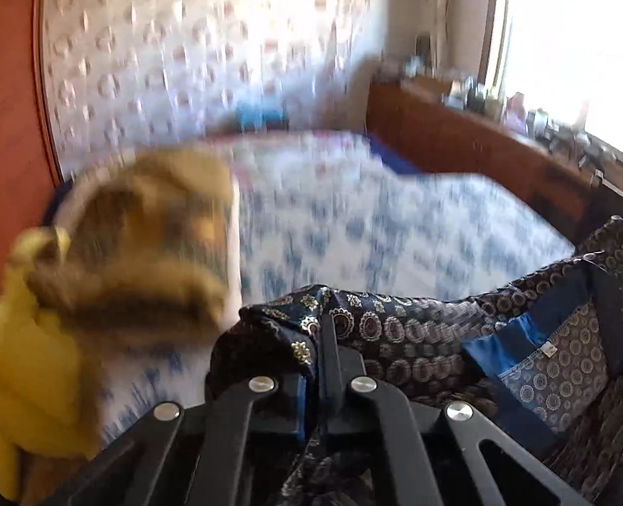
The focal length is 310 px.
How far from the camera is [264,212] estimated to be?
0.407 metres

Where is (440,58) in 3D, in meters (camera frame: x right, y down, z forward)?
(0.924, -1.386, 1.729)

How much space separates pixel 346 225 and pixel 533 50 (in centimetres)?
195.9

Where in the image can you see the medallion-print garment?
(423, 337)

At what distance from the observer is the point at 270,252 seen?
34.5cm

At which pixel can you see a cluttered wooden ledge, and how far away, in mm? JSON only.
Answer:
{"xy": [493, 137], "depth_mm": 1280}

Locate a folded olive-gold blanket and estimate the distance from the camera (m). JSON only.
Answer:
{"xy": [152, 242], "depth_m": 0.242}

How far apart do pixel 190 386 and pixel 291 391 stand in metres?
0.177

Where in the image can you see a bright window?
(593, 62)

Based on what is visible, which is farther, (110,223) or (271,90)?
(271,90)

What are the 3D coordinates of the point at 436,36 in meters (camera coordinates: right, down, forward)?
(0.882, -1.524, 1.642)

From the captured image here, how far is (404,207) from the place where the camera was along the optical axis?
0.448 m

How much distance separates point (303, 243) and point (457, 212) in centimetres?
26.4

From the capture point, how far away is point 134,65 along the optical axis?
1.384m

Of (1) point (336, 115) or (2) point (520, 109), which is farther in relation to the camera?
(1) point (336, 115)

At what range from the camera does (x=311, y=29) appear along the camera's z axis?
5.425 feet

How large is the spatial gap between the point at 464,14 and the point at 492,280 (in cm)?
216.7

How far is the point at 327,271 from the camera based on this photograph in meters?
0.330

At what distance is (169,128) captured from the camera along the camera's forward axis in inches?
68.35

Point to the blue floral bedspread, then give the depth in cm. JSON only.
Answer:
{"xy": [368, 232], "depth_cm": 39.1}

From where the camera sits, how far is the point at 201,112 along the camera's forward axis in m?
1.767
